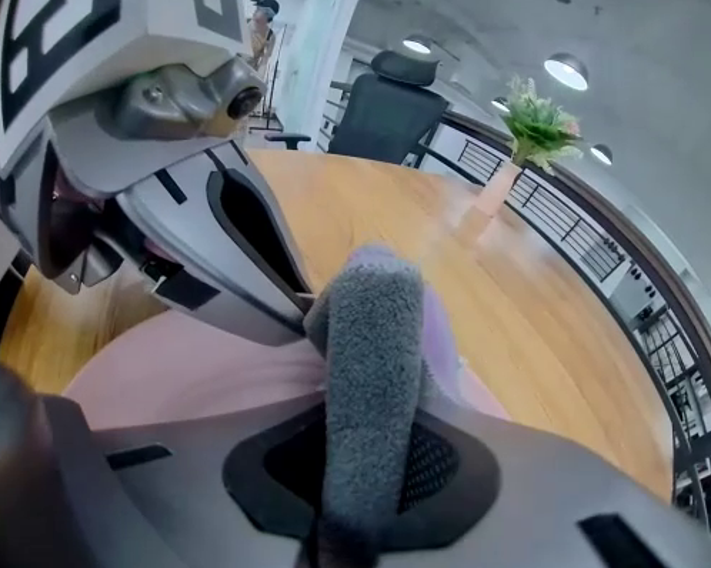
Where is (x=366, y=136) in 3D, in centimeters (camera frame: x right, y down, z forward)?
(4.4, -74.8, 96.3)

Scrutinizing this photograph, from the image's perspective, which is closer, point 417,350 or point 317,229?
point 417,350

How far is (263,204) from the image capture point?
106 mm

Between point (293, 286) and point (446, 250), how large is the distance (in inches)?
8.55

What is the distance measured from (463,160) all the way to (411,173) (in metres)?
5.119

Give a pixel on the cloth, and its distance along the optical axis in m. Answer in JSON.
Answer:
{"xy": [369, 351], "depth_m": 0.065}

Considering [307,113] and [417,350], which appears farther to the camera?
[307,113]

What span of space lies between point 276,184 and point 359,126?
98.3 cm

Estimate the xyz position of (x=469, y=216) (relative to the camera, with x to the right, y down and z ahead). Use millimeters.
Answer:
(227, -138, 387)

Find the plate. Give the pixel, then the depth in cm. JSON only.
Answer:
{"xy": [186, 366], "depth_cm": 8.9}

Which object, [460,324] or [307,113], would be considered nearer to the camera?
[460,324]

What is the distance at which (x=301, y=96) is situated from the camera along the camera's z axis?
1.957 m

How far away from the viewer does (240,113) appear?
7.4 cm

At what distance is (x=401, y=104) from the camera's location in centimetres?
81.7

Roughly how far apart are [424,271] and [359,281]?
0.167m

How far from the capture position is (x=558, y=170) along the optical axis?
48.3 centimetres

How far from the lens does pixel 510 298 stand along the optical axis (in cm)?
23.6

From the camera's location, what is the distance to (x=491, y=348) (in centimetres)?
17.2

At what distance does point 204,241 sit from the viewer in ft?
0.206
